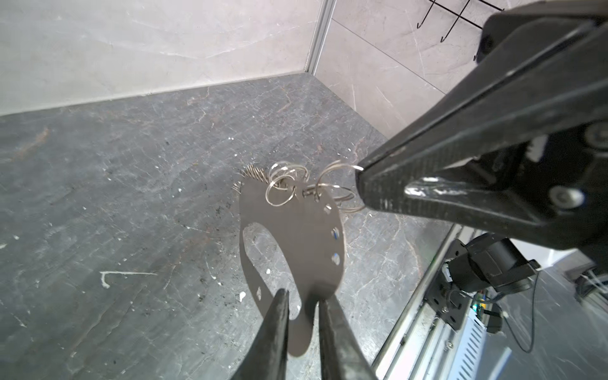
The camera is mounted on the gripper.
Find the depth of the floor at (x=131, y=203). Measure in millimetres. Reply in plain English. The floor at (x=131, y=203) has a depth from the camera of 362 mm.
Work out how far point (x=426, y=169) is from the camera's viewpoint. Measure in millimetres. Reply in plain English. The distance from the camera to point (x=426, y=169) is 68 mm.
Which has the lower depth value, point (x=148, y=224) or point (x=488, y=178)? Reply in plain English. Between point (x=488, y=178) and point (x=148, y=224), the nearer to the camera turns out to be point (x=488, y=178).
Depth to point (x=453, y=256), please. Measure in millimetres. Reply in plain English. From where the picture was taken, point (x=453, y=256) is about 478 mm away.
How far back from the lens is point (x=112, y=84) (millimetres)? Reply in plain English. The distance from the camera to point (x=112, y=84) is 494 mm.
